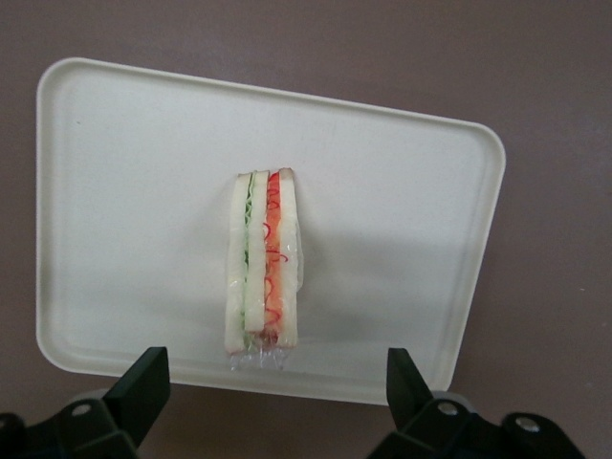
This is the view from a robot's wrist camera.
Would you need to slide right to line up with the tray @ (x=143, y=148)? Yes or no? Answer: No.
How far away along the pointing direction is the tray from the gripper fingertips? Reply in plain English. Answer: Looks like 6.3 inches.
What distance lies between the plastic-wrapped triangular white-bread sandwich and the tips of the gripper? Reply in plain English. Answer: Looks like 4.2 inches.
